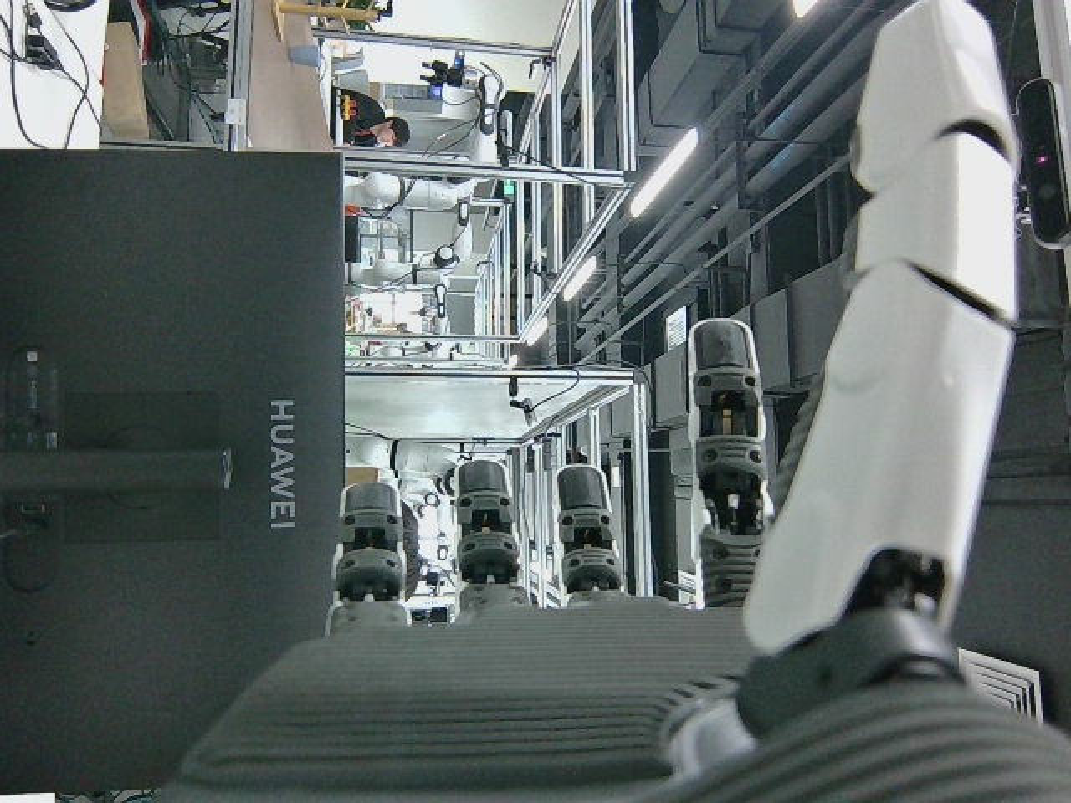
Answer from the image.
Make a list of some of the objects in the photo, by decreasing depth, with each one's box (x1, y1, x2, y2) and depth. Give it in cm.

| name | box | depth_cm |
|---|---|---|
| black monitor | [0, 151, 345, 793] | 64.7 |
| black camera | [1017, 79, 1071, 249] | 53.9 |

